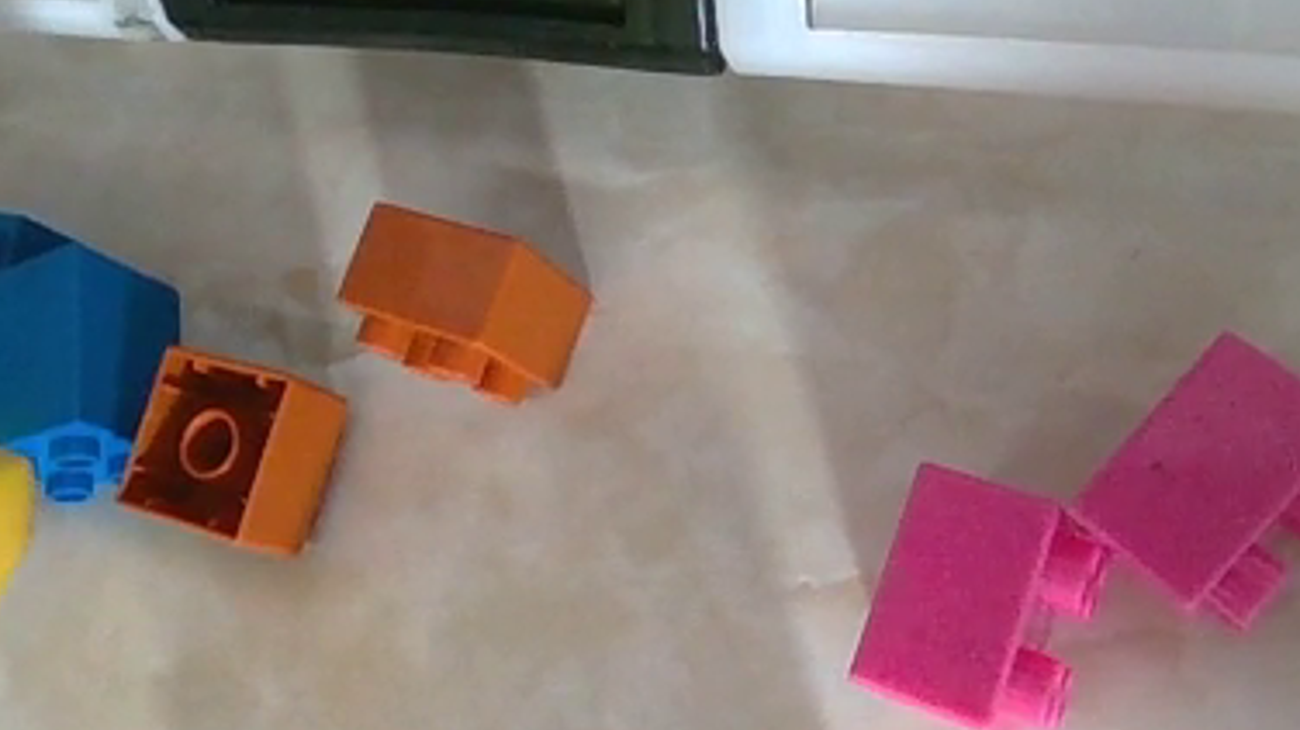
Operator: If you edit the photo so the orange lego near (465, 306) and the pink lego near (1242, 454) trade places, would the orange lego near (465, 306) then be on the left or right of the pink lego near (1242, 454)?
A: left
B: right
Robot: B
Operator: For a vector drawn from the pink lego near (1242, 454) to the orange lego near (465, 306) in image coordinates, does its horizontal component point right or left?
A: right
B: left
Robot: B
